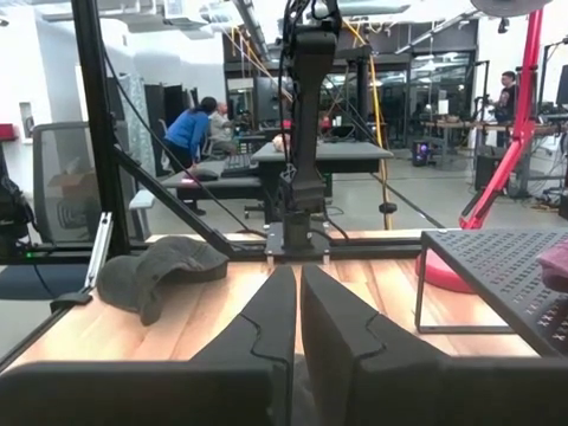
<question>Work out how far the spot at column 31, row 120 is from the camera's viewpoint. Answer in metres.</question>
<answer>3.906</answer>
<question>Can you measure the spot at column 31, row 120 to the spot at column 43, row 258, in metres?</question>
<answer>3.966</answer>
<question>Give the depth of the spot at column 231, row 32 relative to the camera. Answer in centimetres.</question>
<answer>461.8</answer>
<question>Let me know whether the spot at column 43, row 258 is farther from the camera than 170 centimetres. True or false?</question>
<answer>False</answer>
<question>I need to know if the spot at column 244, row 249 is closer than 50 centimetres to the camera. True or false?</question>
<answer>False</answer>
